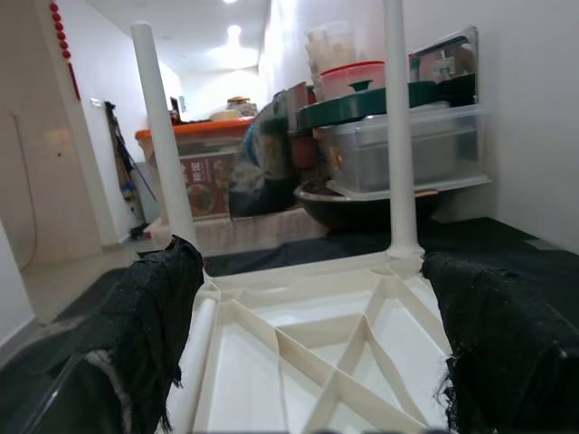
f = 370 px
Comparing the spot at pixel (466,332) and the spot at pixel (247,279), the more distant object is the spot at pixel (247,279).
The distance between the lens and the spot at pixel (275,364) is 38.3 centimeters.
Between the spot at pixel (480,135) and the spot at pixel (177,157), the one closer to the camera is the spot at pixel (177,157).
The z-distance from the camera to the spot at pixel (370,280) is 51.8 centimeters.
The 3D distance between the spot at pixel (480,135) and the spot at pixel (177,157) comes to 54.8 centimeters.
